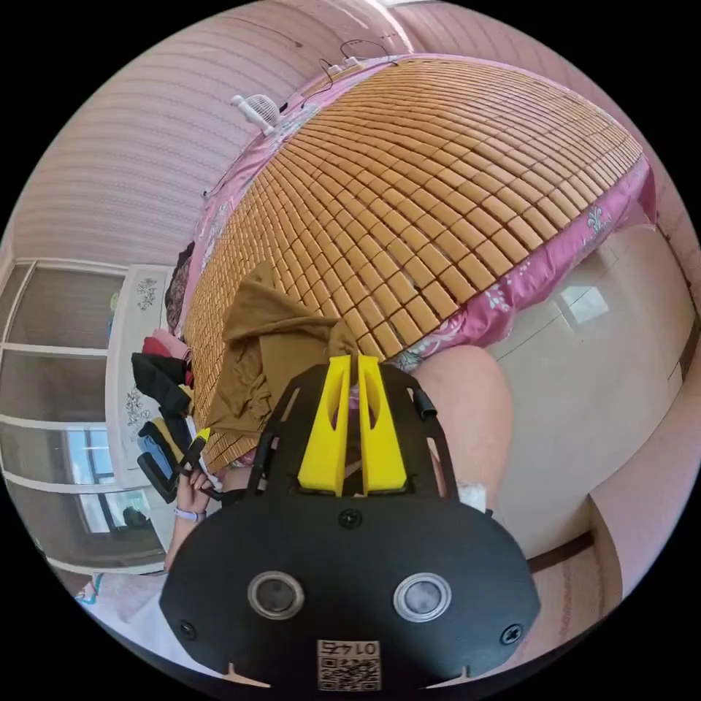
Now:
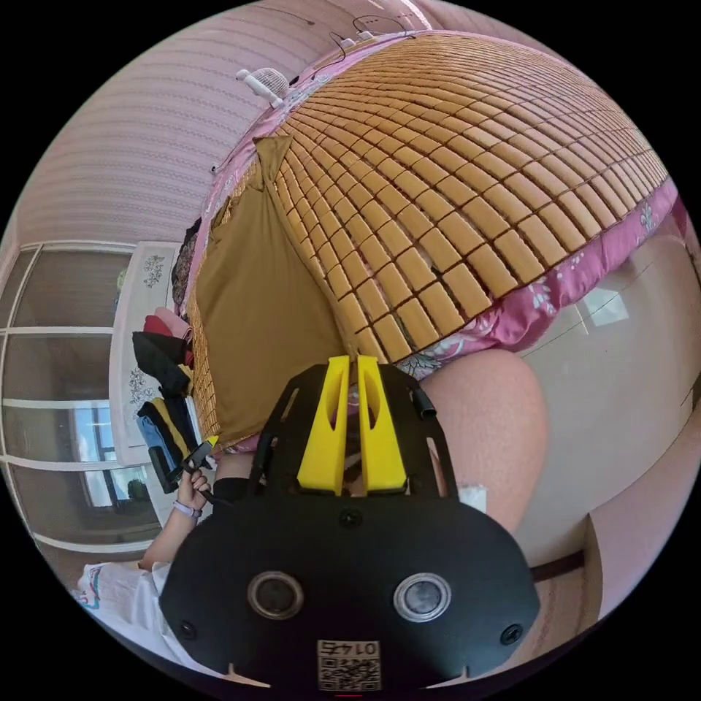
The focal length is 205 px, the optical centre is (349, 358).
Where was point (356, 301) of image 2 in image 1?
[358, 314]
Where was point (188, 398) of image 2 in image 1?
[189, 418]
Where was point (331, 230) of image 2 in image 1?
[334, 258]
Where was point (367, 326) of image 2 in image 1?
[367, 332]
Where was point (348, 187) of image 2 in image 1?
[346, 222]
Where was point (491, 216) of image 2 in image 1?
[455, 245]
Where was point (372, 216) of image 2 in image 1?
[366, 247]
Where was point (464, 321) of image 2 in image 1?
[439, 322]
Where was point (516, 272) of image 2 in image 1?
[474, 283]
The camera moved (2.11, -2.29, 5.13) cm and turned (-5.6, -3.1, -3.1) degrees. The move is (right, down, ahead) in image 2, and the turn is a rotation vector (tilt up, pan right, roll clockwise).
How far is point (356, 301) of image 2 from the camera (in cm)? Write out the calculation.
In image 1: (358, 314)
Lens distortion: small
Without the rotation = (358, 314) rotated by (5.6, 3.1, 3.1) degrees = (373, 293)
Parallax in x = 373 − 356 = 17 px
Pixels from centre = 373 − 349 = 24 px
Depth = (focal length × move right − pixels from centre × move ahead) ÷ parallax = (205 × 2.11 − 24 × 5.13) ÷ 17 = (432.55 − 123.12) ÷ 17 = 309.43 ÷ 17 = 18.2 cm
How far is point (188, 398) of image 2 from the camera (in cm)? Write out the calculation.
In image 1: (189, 418)
Lens distortion: too large to triangulate
Estimated depth ≈ 70.6 cm
